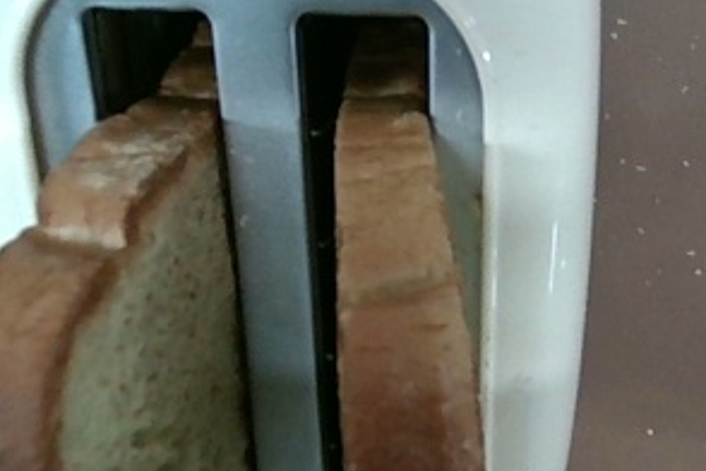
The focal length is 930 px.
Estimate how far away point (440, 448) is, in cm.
11.5
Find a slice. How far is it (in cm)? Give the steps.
Position in the image: (414, 450)
Edge pixels: (340, 329), (465, 321)
Span in pixels = sqrt((465 - 340)^2 + (329 - 321)^2) = 125 px
True span ≈ 1.7 cm
Distance from the camera = focal length * true span / span in pixels = 930 * 1.7 / 125 = 12.6 cm
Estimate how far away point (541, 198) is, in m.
0.182
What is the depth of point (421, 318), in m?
0.126
